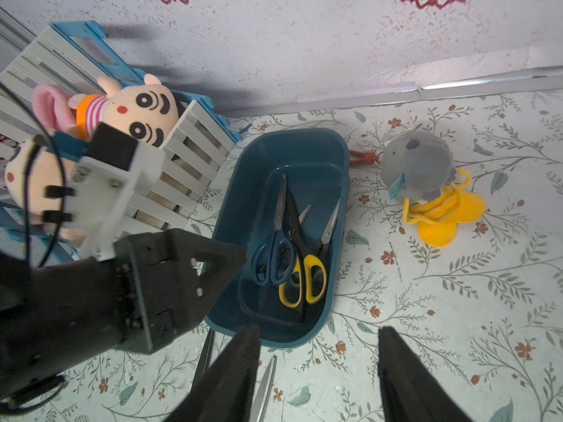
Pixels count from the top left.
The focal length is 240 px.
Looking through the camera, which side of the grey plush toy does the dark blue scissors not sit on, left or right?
Right.

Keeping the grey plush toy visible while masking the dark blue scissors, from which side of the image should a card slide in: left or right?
Left.

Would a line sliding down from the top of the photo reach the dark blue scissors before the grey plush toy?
No.

